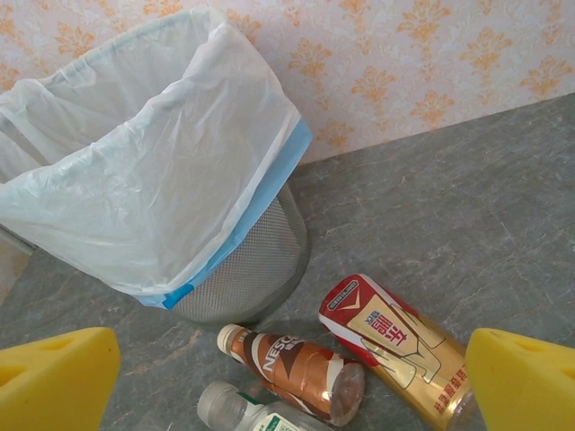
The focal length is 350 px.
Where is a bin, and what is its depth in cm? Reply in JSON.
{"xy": [135, 180], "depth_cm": 22.4}
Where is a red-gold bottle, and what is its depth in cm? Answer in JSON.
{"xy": [395, 341], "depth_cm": 28.4}
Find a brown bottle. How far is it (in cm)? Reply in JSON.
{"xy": [296, 364], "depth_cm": 30.4}
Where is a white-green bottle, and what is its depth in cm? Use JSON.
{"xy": [260, 417], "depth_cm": 28.9}
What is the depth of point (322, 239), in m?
0.465
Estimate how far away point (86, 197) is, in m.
0.221
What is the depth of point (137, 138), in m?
0.215
